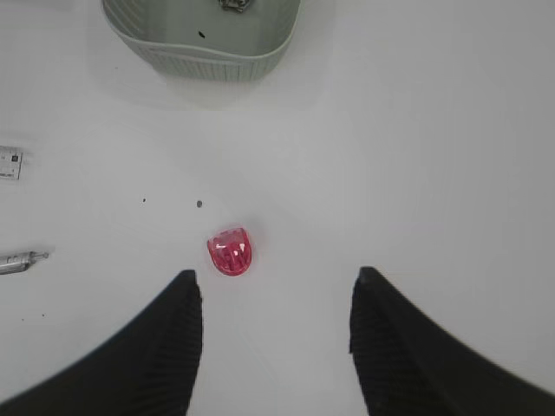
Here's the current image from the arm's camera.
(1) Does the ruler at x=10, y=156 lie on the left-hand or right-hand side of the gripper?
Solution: left
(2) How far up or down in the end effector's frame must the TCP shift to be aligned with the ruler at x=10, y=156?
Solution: down: 5.7 cm
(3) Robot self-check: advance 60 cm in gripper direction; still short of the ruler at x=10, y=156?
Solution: no
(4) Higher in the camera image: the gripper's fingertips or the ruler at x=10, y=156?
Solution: the ruler at x=10, y=156
